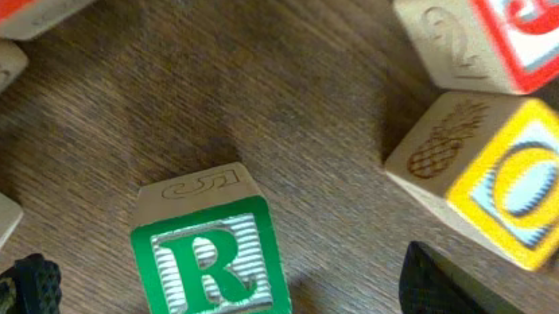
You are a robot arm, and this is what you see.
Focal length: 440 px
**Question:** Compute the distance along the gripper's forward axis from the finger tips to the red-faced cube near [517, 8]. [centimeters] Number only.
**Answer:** 2.4

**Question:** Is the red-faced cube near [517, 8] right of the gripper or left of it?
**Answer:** right

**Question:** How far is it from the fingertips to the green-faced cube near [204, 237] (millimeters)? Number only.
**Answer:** 9

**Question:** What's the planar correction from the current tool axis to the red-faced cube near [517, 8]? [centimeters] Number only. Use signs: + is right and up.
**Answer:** 6.6, 5.3

